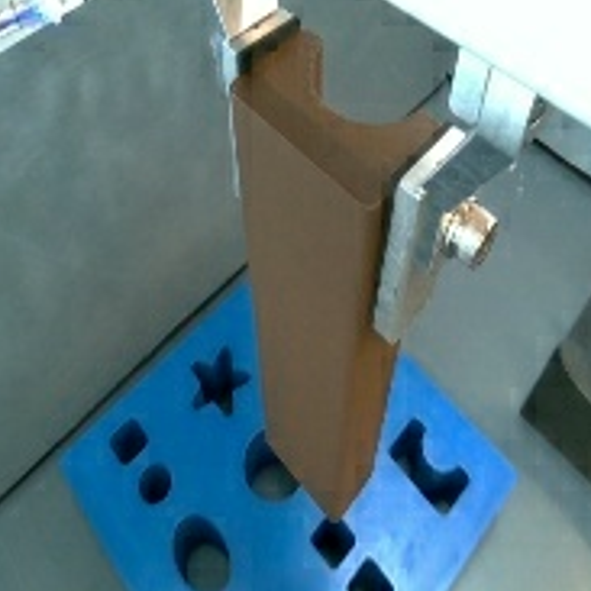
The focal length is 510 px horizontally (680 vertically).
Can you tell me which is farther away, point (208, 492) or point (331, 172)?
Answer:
It's point (208, 492).
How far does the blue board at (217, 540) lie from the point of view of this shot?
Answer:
335 mm.
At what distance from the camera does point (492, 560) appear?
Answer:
Around 356 mm.
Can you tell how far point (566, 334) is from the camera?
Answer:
Around 448 mm.
